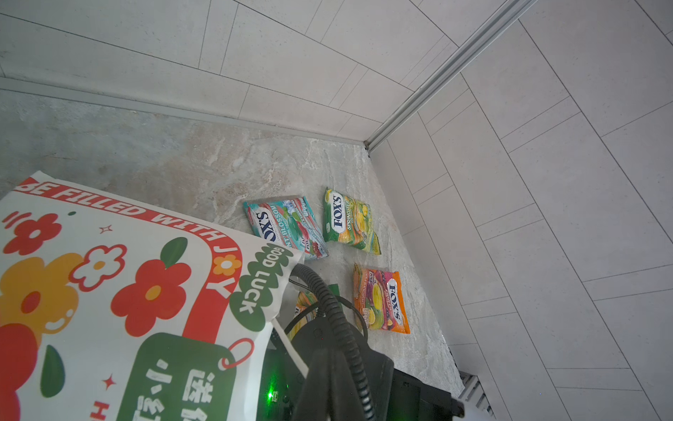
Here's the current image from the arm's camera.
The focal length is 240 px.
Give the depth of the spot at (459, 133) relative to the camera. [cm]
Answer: 66.2 centimetres
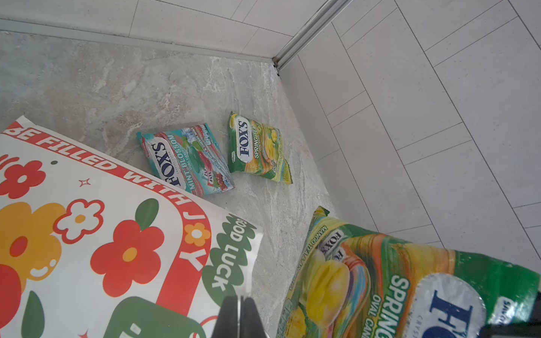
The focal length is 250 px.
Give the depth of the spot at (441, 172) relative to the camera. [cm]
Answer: 60.8 centimetres
